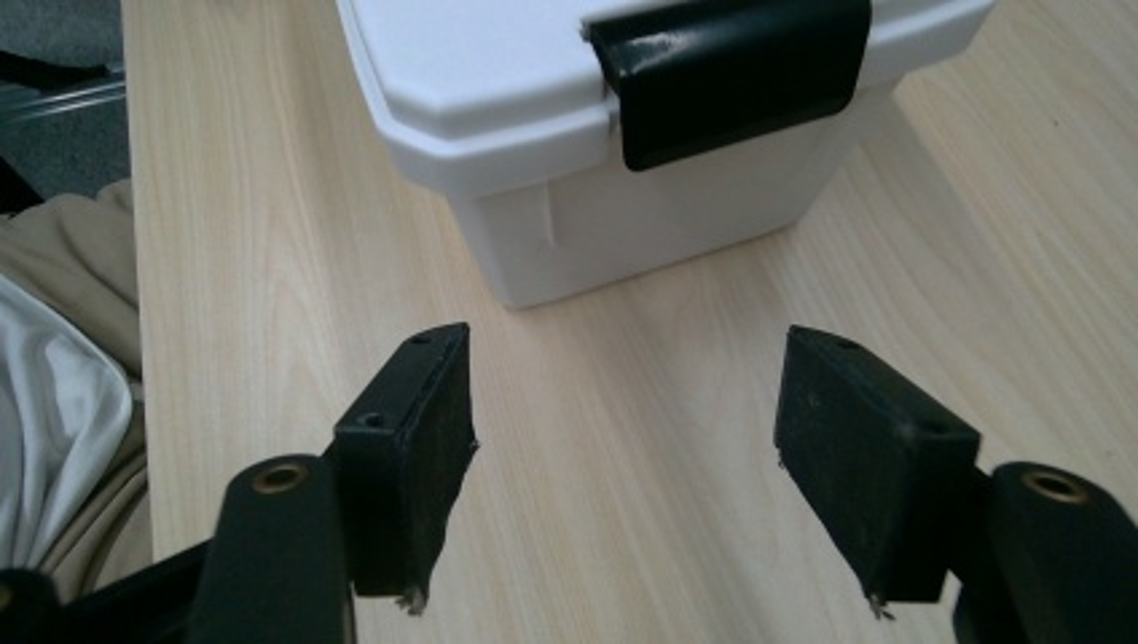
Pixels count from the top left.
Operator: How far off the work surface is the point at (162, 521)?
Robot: 0.0 centimetres
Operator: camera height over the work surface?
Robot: 25.4 centimetres
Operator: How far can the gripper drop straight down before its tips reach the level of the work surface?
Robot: 14.6 centimetres
